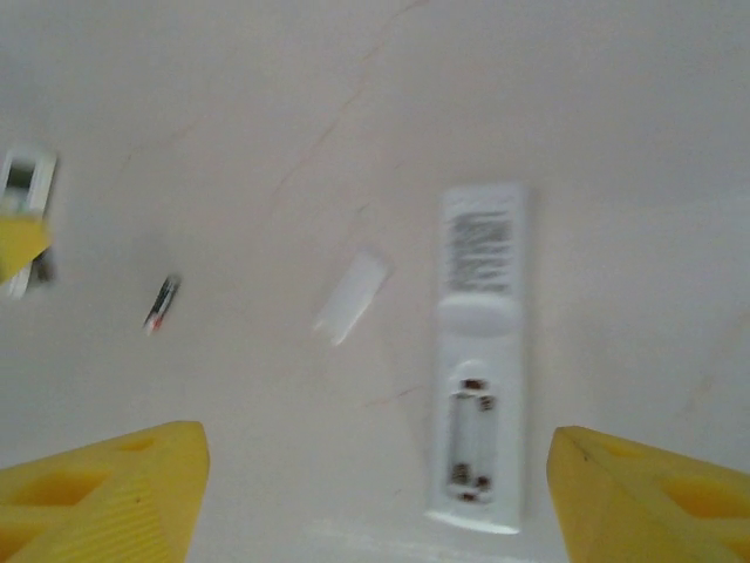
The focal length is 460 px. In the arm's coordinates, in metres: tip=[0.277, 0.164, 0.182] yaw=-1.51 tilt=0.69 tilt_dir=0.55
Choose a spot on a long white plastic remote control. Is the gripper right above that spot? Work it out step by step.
Long white plastic remote control: pixel (481, 399)
Spot straight below the gripper: (486, 382)
Error right in the image: about -0.002 m
Error up in the image: about -0.008 m
Image right, in the arm's axes = (cos(yaw), sin(yaw)) = (cos(-1.51), sin(-1.51)) = (0.061, -0.998)
Image up, in the arm's axes = (-sin(yaw), cos(yaw)) = (0.998, 0.061)
Move = error right * image right + error up * image up = -0.002 * (0.061, -0.998) + (-0.008) * (0.998, 0.061) = (-0.008, 0.002) m
Goal = tip + move = (0.277, 0.164) + (-0.008, 0.002) = (0.269, 0.166) m
Length of the move = sqrt((-0.008)^2 + 0.002^2) = 0.008 m
Lined up (within 0.02 m)? 0.008 < 0.02, so yes
